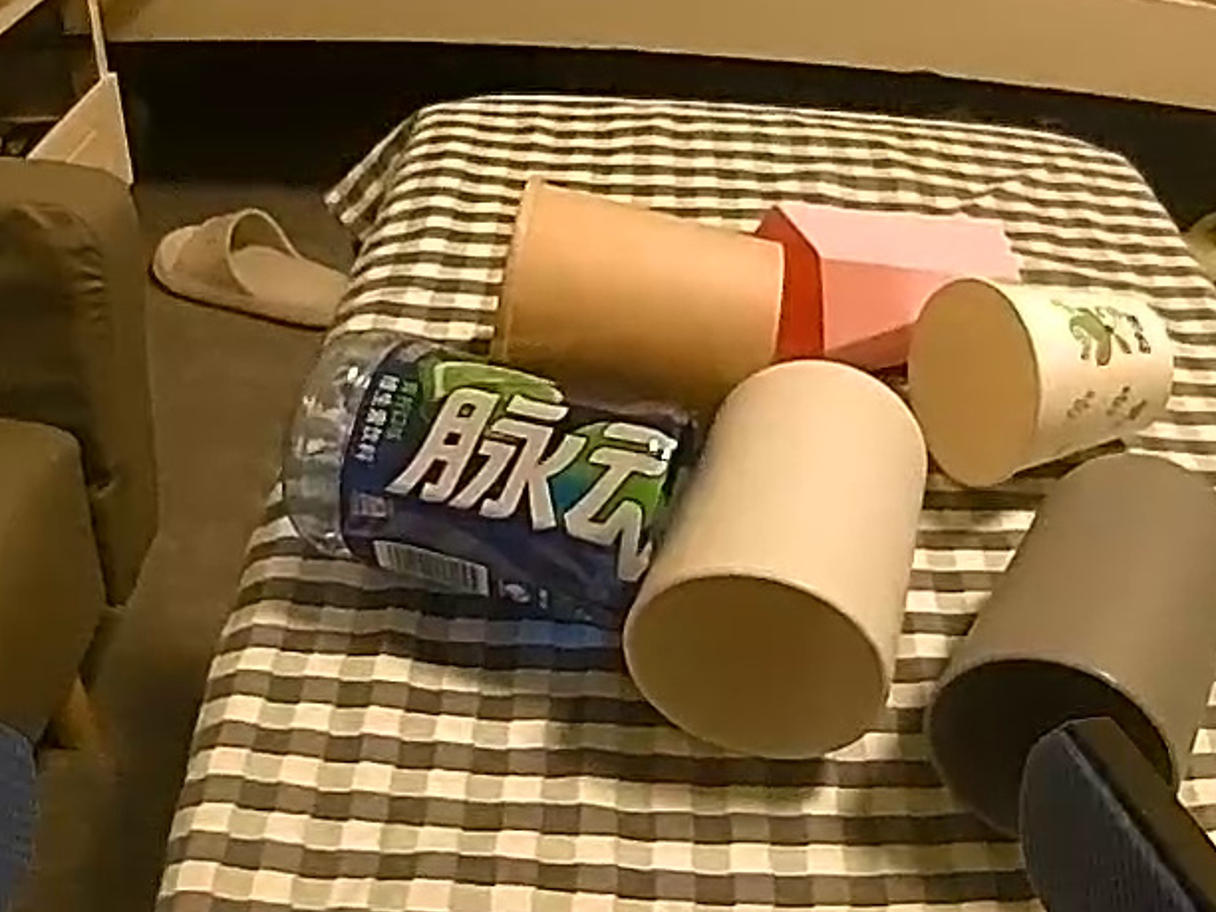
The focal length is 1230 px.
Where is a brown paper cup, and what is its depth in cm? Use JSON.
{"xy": [620, 299], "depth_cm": 38.1}
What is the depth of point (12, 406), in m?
0.784
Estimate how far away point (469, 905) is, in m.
0.286
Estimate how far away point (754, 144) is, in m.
0.617
